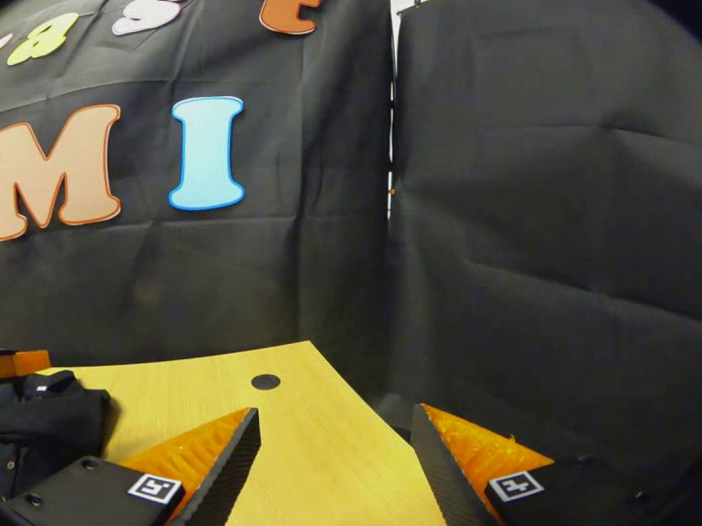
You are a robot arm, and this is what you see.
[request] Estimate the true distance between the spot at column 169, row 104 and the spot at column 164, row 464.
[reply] 766mm.
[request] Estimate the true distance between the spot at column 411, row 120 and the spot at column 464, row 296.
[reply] 575mm.
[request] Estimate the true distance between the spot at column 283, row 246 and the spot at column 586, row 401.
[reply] 789mm.
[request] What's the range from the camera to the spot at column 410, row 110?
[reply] 832mm.
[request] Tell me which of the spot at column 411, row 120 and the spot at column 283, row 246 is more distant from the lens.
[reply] The spot at column 411, row 120.
